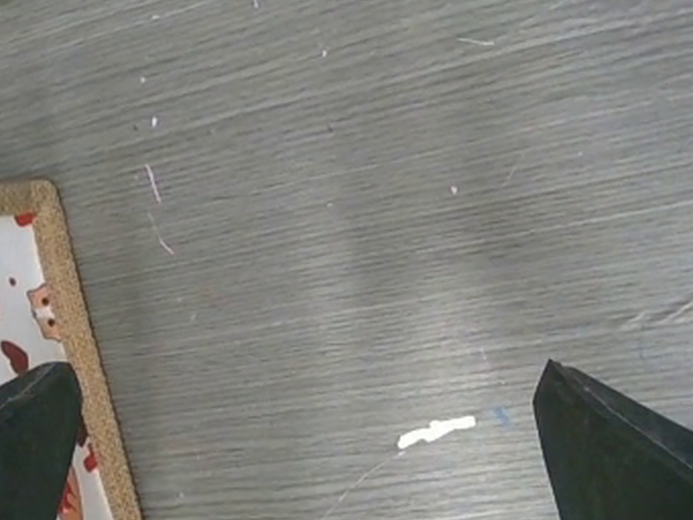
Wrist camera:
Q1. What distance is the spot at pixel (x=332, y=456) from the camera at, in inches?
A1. 12.5

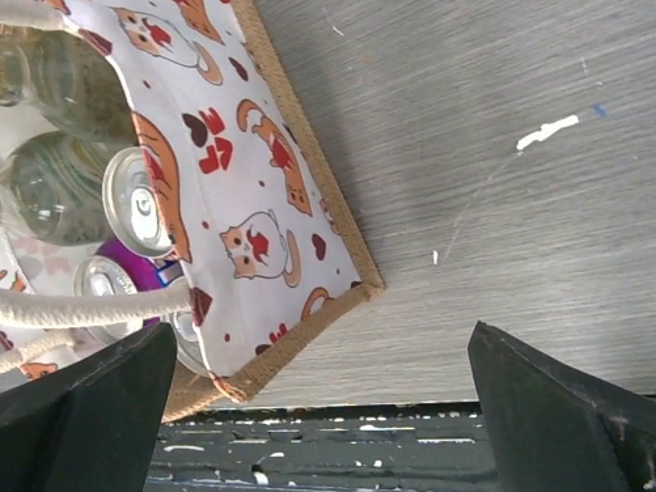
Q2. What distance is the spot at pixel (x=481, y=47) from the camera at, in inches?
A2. 10.7

